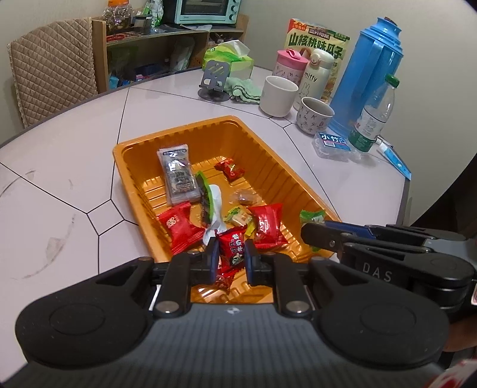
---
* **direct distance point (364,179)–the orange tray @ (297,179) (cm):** 26
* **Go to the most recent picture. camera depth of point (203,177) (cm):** 31
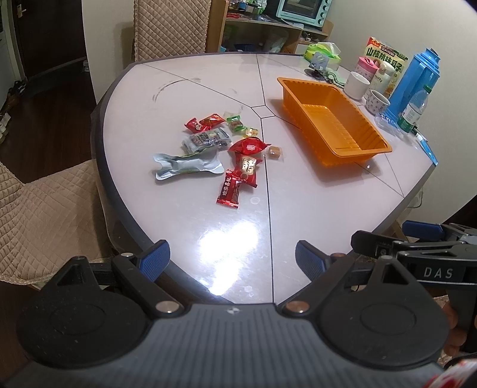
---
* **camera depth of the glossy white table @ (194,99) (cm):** 50
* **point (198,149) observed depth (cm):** 38
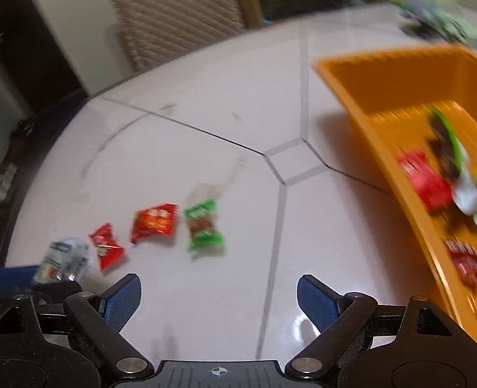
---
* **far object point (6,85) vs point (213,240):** point (6,85)
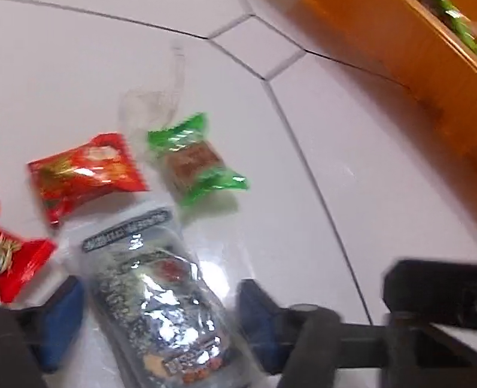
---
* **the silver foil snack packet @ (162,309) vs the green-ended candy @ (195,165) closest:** silver foil snack packet
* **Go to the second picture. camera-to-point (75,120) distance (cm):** 138
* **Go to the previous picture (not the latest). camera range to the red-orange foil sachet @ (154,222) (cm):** 25
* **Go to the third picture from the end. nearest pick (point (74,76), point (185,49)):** point (185,49)
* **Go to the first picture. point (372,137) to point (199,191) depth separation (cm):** 11
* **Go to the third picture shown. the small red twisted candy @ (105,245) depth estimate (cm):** 24
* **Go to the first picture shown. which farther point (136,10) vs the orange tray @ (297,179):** point (136,10)
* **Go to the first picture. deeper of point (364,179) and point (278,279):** point (364,179)
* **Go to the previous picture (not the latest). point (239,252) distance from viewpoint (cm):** 23
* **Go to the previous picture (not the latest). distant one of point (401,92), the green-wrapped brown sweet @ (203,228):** point (401,92)
